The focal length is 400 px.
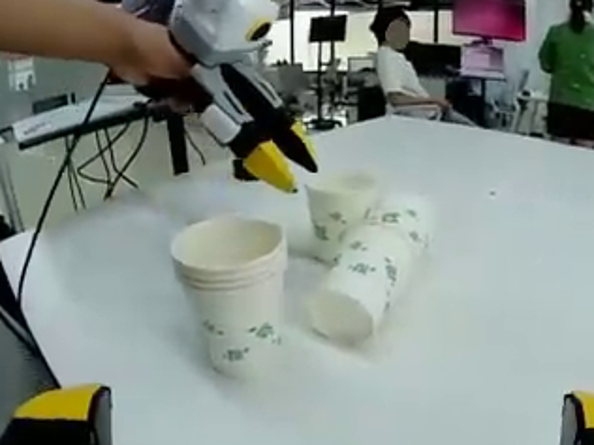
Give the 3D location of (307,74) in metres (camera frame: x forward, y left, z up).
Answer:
(5.355, -0.122, 2.101)

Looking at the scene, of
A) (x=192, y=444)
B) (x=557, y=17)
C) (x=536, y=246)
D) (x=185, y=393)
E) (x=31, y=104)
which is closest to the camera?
(x=192, y=444)

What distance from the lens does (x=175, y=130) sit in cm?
78.9

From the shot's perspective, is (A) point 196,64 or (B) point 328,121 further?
(B) point 328,121

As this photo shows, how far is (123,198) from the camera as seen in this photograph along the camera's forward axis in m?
0.630

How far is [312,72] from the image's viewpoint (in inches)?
211.19

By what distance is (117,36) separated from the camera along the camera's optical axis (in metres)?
0.293

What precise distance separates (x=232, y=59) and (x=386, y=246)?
8.30 inches

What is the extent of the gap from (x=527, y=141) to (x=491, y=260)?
0.745 meters

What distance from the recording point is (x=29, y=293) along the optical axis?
36.3 centimetres

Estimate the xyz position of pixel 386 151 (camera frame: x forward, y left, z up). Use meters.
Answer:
(0.842, -0.194, 0.156)

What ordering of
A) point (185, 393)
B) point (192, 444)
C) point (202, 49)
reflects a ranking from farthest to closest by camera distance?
point (202, 49) → point (185, 393) → point (192, 444)

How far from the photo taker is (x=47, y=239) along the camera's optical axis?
1.599ft

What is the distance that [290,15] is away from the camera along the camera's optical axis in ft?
17.976

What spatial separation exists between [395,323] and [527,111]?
9.815ft

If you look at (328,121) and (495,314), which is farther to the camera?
(328,121)

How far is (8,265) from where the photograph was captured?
0.422 meters

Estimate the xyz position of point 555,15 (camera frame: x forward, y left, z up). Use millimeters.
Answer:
(3543, -3063, 2488)

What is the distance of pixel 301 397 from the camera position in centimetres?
25.2

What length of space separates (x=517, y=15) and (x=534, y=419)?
3.143 metres

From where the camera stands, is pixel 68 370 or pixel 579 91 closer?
pixel 68 370

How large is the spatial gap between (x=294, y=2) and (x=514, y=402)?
629.5 centimetres

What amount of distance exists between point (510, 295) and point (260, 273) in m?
0.252
